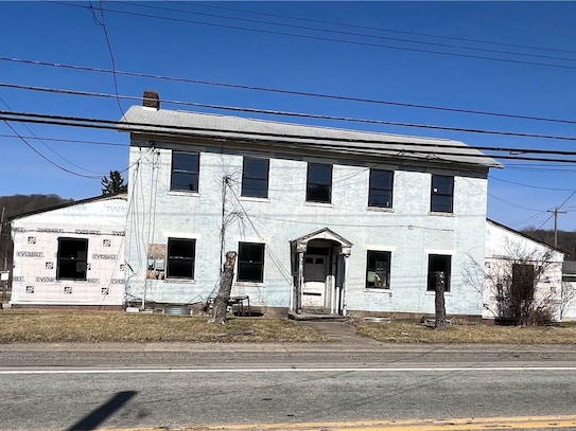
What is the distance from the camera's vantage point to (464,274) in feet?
71.1

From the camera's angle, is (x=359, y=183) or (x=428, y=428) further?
(x=359, y=183)

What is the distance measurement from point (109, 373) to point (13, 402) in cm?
200

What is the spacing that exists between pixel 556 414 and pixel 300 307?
44.7ft

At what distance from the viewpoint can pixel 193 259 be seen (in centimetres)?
1930

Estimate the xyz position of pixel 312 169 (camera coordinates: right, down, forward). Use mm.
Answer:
(927, -1743, 20535)

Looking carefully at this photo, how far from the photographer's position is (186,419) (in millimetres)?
5717

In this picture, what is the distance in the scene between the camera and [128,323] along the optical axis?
1344 centimetres

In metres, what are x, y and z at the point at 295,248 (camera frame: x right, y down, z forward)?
(0.27, 1.21, 19.80)

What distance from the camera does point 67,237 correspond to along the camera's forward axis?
19.3 metres

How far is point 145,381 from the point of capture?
7539 millimetres

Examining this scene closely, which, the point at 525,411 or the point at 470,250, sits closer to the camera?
the point at 525,411

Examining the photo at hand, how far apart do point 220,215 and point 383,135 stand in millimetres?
8754

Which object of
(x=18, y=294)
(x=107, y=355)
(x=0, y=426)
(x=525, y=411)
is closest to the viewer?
(x=0, y=426)

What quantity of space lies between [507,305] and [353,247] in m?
7.18

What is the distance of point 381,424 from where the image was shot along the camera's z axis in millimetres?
5801

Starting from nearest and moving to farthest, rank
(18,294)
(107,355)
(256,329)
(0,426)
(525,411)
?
(0,426) < (525,411) < (107,355) < (256,329) < (18,294)

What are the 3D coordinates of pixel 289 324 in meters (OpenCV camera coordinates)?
(0.03, 3.16, 15.53)

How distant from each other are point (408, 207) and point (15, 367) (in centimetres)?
1590

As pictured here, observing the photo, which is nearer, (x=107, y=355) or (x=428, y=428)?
(x=428, y=428)

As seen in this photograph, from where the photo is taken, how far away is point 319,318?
61.0ft

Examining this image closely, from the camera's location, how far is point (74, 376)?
781 cm

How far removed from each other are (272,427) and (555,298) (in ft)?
72.5
